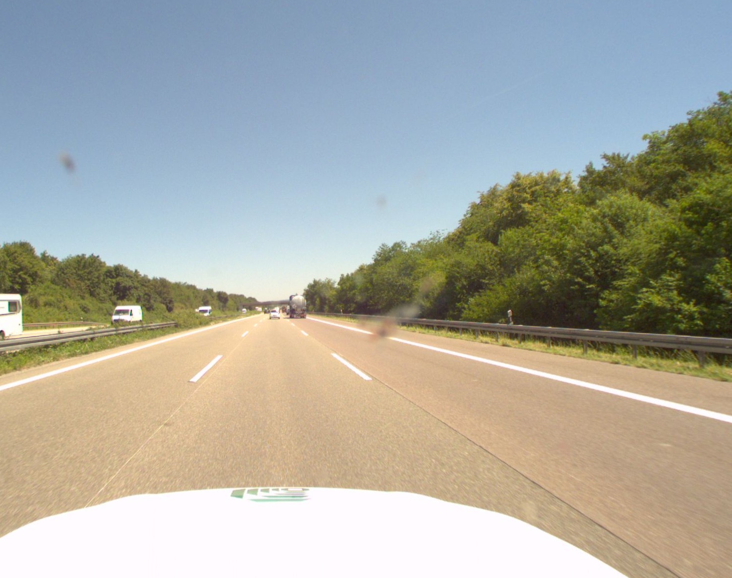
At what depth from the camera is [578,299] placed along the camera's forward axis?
25296mm

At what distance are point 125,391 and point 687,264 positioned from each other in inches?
745

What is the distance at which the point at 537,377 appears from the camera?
430 inches

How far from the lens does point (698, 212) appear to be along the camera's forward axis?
2077 cm

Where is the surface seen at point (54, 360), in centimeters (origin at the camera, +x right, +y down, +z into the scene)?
(-1009, 227, 1386)

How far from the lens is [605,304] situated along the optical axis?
22889 mm

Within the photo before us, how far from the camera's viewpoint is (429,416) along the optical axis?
7.00m

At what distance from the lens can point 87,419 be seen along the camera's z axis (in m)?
6.10

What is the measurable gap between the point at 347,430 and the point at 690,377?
333 inches

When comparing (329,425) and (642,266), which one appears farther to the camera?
(642,266)

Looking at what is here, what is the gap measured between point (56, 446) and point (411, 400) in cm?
535

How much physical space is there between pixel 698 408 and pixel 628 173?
118 feet

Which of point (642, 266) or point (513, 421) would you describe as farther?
point (642, 266)

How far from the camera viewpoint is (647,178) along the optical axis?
40.4 m

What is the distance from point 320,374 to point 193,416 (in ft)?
15.8

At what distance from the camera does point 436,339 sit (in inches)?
933

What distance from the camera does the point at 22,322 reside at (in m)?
25.9

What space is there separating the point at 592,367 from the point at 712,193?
10.6m

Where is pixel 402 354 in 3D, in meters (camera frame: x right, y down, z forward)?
(0.99, 2.08, 16.00)

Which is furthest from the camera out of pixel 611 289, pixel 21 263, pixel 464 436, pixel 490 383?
pixel 21 263

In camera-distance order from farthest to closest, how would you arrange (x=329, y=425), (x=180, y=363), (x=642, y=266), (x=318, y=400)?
1. (x=642, y=266)
2. (x=180, y=363)
3. (x=318, y=400)
4. (x=329, y=425)

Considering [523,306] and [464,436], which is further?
[523,306]

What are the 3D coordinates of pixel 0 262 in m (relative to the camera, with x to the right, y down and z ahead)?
(-45.37, -3.33, 52.15)
